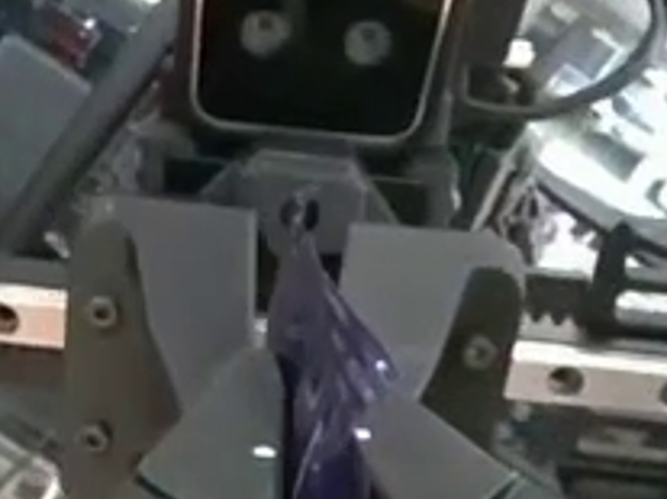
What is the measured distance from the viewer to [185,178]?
197 millimetres

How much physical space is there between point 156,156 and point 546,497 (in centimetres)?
13.3

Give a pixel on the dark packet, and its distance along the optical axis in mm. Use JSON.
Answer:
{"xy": [314, 400], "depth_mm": 93}

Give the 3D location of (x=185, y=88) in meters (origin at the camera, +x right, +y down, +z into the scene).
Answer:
(-0.027, -0.029, 0.187)

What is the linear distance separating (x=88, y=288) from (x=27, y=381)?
0.115 ft

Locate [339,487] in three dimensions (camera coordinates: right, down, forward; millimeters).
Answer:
(0, 19, 83)

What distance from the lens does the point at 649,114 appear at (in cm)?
363.3

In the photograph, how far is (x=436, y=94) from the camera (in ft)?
0.622

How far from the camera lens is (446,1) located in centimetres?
17.6

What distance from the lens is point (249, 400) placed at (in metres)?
0.090

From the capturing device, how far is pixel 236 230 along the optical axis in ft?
0.541

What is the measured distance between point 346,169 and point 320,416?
106 millimetres

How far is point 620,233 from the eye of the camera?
191mm

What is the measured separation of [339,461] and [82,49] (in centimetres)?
327.9

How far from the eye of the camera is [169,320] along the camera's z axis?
0.157 metres
